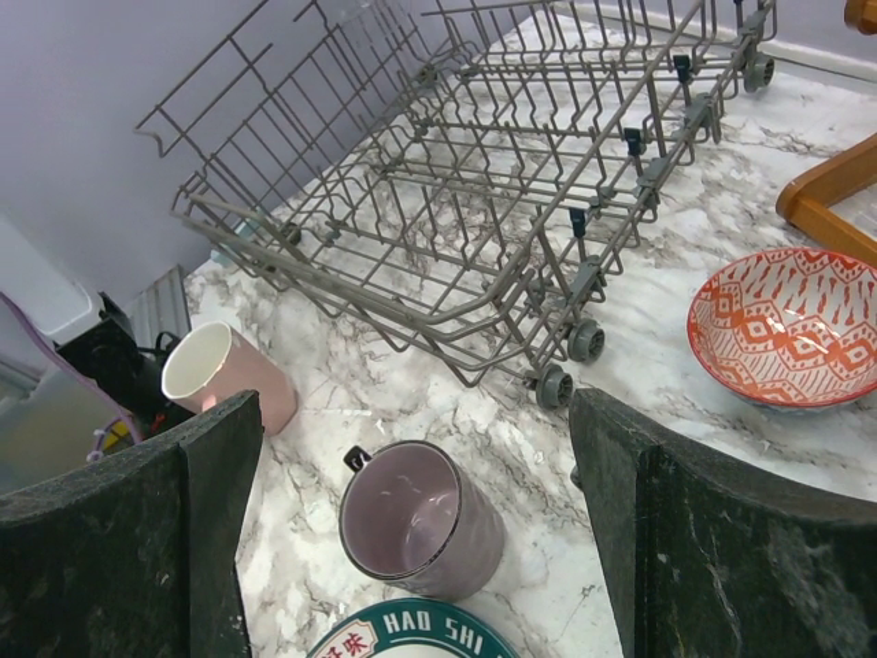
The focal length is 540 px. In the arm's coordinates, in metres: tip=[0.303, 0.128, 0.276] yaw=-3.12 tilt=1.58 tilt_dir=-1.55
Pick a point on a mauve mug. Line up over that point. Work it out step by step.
Mauve mug: at (421, 531)
Where the gripper would land: (601, 608)
Gap right in the image ≈ -0.124 m
Gap up in the image ≈ 0.067 m
Image right, in the arm's axes = (cos(yaw), sin(yaw)) = (cos(-3.12), sin(-3.12)) = (-1.000, -0.022)
Image up, in the arm's axes = (-sin(yaw), cos(yaw)) = (0.022, -1.000)
Move = gap right × image right + gap up × image up = -0.124 × (-1.000, -0.022) + 0.067 × (0.022, -1.000) = (0.125, -0.064) m
New position = tip + move = (0.303, 0.128) + (0.125, -0.064) = (0.428, 0.064) m
Distance to move = √(0.125² + (-0.064)²) = 0.140 m
Lined up before moving (within 0.02 m)? 0.140 ≥ 0.02, so no
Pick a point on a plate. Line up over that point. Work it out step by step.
Plate: at (403, 627)
Where the gripper would land: (601, 608)
Gap right in the image ≈ -0.129 m
Gap up in the image ≈ -0.002 m
Image right, in the arm's axes = (cos(yaw), sin(yaw)) = (cos(-3.12), sin(-3.12)) = (-1.000, -0.022)
Image up, in the arm's axes = (-sin(yaw), cos(yaw)) = (0.022, -1.000)
Move = gap right × image right + gap up × image up = -0.129 × (-1.000, -0.022) + (-0.002) × (0.022, -1.000) = (0.129, 0.005) m
New position = tip + move = (0.303, 0.128) + (0.129, 0.005) = (0.432, 0.133) m
Distance to move = √(0.129² + 0.005²) = 0.129 m
Lined up before moving (within 0.02 m)? 0.129 ≥ 0.02, so no
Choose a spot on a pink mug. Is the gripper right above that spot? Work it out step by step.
Pink mug: at (217, 346)
Where the gripper would land: (601, 608)
Gap right in the image ≈ -0.302 m
Gap up in the image ≈ 0.244 m
Image right, in the arm's axes = (cos(yaw), sin(yaw)) = (cos(-3.12), sin(-3.12)) = (-1.000, -0.022)
Image up, in the arm's axes = (-sin(yaw), cos(yaw)) = (0.022, -1.000)
Move = gap right × image right + gap up × image up = -0.302 × (-1.000, -0.022) + 0.244 × (0.022, -1.000) = (0.307, -0.237) m
New position = tip + move = (0.303, 0.128) + (0.307, -0.237) = (0.610, -0.109) m
Distance to move = √(0.307² + (-0.237)²) = 0.388 m
Lined up (within 0.02 m)? 0.388 ≥ 0.02, so no
